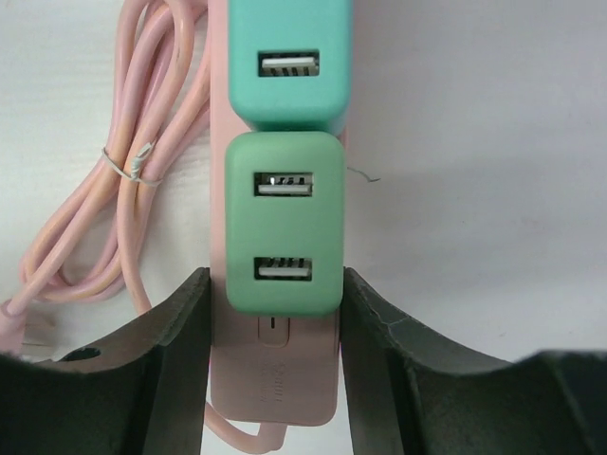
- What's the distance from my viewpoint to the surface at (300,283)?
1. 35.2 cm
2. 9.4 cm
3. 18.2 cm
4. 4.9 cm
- 2.
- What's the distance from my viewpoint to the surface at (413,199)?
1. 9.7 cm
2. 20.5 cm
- 2.
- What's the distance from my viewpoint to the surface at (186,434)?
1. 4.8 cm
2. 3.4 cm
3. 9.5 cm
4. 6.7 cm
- 3.
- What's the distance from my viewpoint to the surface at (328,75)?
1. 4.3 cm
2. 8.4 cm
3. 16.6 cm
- 2.
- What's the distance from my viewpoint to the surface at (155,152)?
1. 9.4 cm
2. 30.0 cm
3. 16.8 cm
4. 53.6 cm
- 3.
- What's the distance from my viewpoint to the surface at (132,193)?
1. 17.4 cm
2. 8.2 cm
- 1.
